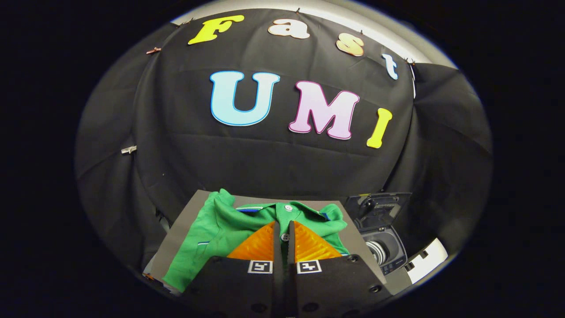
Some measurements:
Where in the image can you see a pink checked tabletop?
I can't tell, because I don't see any pink checked tabletop.
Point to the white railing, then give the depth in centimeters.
The camera can't see the white railing from here.
Which sits in front relative to the camera, the point at (215,94) or the point at (231,257)?
the point at (231,257)
What depth does the camera see the point at (190,131) at? (Unit: centimeters)
Around 59.9 cm.
